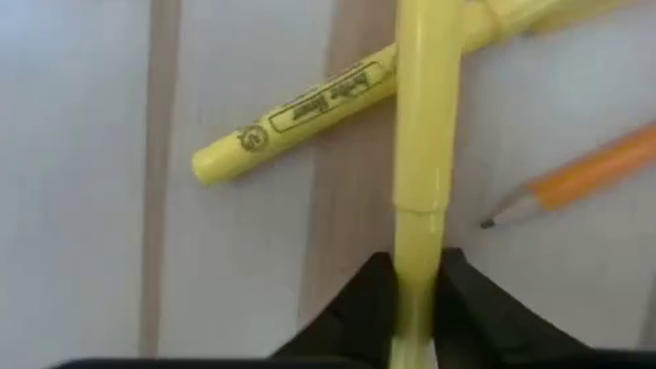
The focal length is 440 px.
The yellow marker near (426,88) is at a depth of 76 mm.
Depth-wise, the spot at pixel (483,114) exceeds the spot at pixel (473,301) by 23 mm.
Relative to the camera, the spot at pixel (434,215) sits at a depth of 81 mm.
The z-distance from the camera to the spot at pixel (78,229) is 112 mm.
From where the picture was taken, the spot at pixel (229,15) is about 99 mm away.
